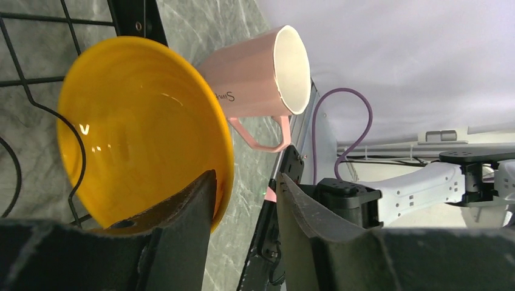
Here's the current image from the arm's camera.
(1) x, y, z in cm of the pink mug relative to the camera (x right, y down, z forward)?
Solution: (-0.2, -6.6, 23.1)
